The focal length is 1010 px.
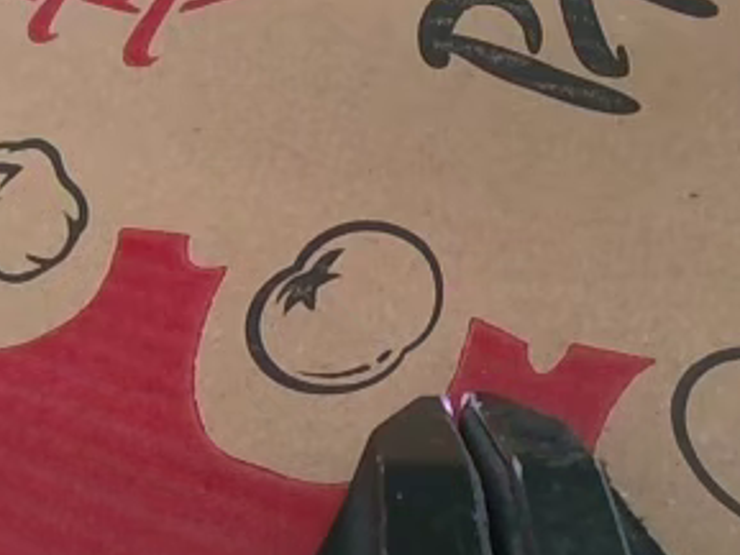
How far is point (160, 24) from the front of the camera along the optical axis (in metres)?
0.144

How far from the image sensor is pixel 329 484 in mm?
104

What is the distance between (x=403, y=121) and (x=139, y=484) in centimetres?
5.4

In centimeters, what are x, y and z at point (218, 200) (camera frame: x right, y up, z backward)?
(-1.9, 0.9, -12.6)

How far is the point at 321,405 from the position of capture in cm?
10.8

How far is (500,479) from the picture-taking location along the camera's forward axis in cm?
7.9

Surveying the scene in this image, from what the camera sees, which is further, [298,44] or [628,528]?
[298,44]

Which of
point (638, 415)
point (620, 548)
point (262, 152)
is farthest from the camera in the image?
point (262, 152)

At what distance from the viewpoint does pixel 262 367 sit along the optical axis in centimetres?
11.2

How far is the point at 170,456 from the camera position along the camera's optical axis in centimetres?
10.8

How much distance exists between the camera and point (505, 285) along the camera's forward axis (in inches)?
4.41

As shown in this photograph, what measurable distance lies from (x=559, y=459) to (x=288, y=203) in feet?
0.179

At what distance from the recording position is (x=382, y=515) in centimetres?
7.2

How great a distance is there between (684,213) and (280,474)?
5.3cm

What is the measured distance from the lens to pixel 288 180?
0.412ft

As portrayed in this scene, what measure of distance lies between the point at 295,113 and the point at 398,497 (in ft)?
0.225

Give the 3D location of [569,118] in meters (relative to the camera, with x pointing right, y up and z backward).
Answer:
(0.024, 0.019, -0.123)

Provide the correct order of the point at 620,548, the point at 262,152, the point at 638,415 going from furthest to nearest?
the point at 262,152 → the point at 638,415 → the point at 620,548

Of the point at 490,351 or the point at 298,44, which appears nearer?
the point at 490,351

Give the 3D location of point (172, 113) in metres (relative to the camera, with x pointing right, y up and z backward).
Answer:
(-0.026, 0.021, -0.134)

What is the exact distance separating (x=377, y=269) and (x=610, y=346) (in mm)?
28

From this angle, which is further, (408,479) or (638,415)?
(638,415)

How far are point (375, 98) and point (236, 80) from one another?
0.019 m
